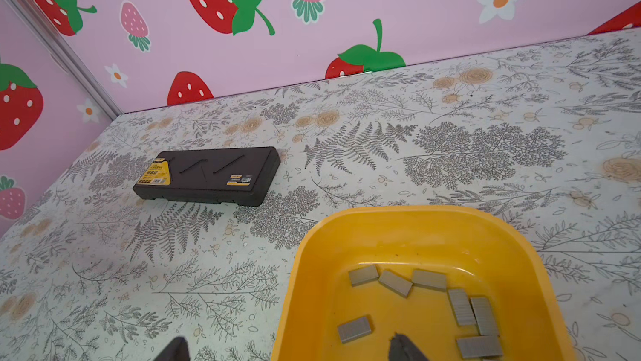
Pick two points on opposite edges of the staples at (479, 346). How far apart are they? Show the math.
True size: about 2.7 cm
Edges: (459, 349), (499, 345)
Apparent size = sqrt((499 - 459)^2 + (349 - 345)^2) = 40 px
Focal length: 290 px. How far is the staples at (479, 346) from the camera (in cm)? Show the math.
Distance from the camera = focal length * true size / apparent size = 290 * 2.7 / 40 = 19.6 cm
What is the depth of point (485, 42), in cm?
45.6
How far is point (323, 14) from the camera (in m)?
0.503
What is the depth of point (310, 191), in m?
0.374
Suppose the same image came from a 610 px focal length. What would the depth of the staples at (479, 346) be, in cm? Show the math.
Distance from the camera = focal length * true size / apparent size = 610 * 2.7 / 40 = 41.2 cm
